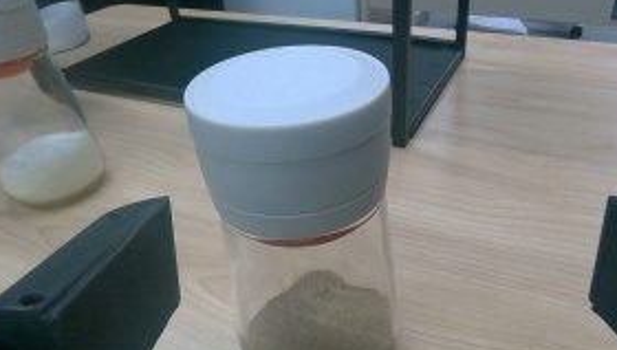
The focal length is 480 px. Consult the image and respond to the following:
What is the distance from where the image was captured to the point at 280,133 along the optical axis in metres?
0.095

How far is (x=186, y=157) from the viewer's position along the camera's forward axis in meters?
0.352

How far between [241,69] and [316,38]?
1.494ft

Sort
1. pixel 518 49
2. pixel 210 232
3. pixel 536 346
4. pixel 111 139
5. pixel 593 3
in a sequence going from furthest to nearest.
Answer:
1. pixel 593 3
2. pixel 518 49
3. pixel 111 139
4. pixel 210 232
5. pixel 536 346

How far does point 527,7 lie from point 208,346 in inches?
61.64

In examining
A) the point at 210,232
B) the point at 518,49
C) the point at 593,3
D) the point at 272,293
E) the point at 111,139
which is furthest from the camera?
the point at 593,3

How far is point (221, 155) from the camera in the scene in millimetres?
103

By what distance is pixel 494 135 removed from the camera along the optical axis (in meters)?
0.337

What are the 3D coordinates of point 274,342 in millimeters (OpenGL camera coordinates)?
(-10, -51, -147)

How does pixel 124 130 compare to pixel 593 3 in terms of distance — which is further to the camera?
pixel 593 3

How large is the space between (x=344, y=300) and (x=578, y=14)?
1.589 metres

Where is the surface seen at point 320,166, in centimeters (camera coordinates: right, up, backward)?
(0.3, 0.2, -9.9)

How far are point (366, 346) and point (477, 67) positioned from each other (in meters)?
0.375

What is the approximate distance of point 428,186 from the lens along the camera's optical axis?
29.2 centimetres

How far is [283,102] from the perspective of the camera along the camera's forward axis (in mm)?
102

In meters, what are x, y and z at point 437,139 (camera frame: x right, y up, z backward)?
(0.093, 0.025, -0.338)

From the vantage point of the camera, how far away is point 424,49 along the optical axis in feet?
1.603

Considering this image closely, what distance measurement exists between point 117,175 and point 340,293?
0.250 metres

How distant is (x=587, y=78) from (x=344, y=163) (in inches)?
16.22

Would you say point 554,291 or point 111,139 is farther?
point 111,139

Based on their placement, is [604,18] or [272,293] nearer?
[272,293]

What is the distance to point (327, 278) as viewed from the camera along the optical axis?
13.0 cm

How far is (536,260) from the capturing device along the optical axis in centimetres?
23.2
